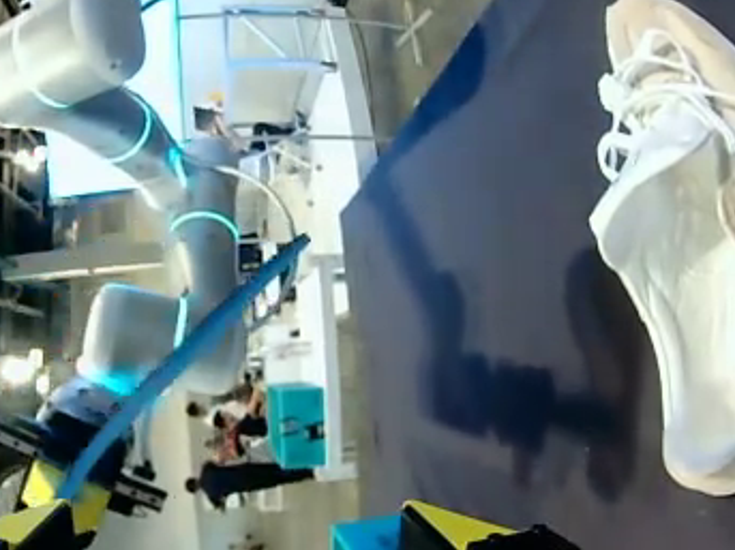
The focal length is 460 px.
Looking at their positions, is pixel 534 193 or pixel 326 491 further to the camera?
pixel 326 491

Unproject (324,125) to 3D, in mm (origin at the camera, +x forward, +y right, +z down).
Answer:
(3275, -270, -1124)

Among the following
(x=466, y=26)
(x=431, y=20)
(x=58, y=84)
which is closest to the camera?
(x=58, y=84)

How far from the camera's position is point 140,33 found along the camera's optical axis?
365mm

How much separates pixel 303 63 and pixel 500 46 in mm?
2927

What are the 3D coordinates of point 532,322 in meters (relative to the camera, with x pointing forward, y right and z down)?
(0.442, 0.171, 0.042)

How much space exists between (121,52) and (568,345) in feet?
1.592

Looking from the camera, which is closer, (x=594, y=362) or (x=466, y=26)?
(x=594, y=362)

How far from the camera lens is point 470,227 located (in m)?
0.554

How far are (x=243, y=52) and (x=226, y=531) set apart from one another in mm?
7311

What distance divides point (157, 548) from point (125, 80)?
885.5 cm

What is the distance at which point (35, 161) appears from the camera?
6228 mm

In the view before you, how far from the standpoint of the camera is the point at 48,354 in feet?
21.117

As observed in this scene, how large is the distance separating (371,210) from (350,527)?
1.909ft

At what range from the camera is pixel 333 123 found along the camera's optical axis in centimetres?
308.0

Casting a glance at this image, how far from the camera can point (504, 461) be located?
0.468m

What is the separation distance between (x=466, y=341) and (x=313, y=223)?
3.476 m

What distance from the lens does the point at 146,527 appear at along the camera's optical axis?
660.3 centimetres

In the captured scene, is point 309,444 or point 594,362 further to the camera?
point 309,444

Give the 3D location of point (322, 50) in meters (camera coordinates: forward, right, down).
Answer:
(3.057, -0.228, -1.660)

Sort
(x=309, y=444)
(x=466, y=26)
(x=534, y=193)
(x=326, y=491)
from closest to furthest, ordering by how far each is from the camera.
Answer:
(x=534, y=193) → (x=309, y=444) → (x=466, y=26) → (x=326, y=491)

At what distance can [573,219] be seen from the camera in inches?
15.00

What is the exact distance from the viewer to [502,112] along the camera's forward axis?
0.463 meters
